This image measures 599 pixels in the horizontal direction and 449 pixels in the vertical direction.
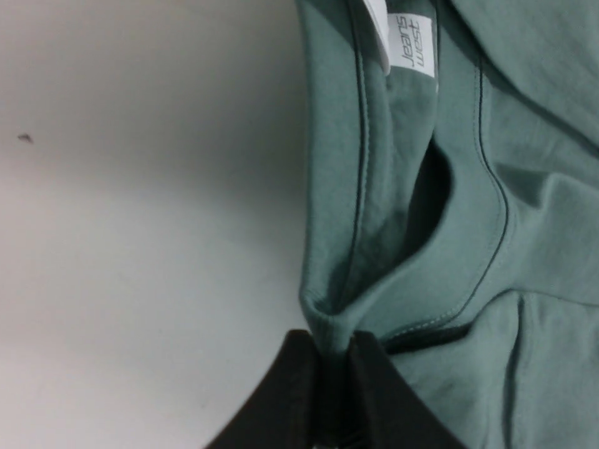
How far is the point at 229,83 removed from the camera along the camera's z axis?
186 millimetres

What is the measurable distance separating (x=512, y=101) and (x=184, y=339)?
151 millimetres

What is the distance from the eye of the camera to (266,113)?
0.190 m

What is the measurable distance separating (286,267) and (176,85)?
2.72 inches

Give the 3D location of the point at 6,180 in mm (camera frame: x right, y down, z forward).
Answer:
(-84, -13, 166)

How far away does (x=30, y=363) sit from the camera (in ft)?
0.554

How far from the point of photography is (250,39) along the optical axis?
187mm

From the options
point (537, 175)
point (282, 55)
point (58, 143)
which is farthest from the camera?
point (537, 175)

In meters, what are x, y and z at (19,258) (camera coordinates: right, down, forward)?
(-0.081, 0.010, 0.167)

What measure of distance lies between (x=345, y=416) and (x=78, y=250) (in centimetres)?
10.7

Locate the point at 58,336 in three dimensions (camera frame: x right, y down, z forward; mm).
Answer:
(-72, 33, 171)

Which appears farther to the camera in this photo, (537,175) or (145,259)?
(537,175)

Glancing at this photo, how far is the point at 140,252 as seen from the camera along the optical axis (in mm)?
178

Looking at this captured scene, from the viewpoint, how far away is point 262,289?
0.190m

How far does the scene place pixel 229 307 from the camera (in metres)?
0.187

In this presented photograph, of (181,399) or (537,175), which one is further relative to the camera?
(537,175)

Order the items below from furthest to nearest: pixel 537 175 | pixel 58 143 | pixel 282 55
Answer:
pixel 537 175 > pixel 282 55 > pixel 58 143

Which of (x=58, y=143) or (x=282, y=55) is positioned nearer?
(x=58, y=143)

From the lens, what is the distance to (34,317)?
0.554 feet

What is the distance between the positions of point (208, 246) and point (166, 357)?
38 millimetres

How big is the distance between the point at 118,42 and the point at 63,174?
4.3 cm

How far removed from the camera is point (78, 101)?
0.172 meters

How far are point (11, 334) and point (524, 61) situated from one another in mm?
198
